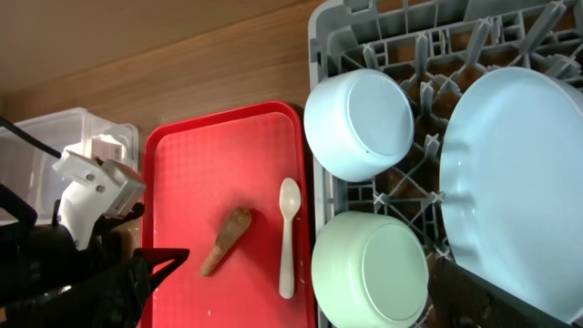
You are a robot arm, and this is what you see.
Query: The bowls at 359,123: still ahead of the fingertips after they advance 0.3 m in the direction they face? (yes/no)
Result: no
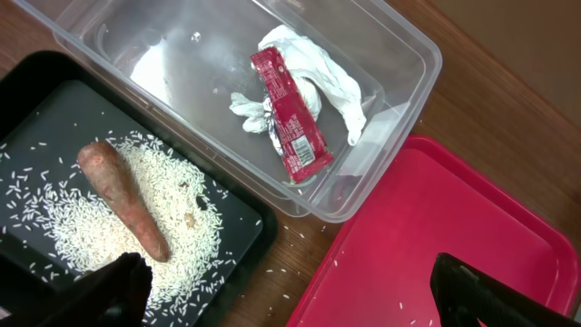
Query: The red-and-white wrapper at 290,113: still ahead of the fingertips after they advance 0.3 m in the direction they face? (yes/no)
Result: no
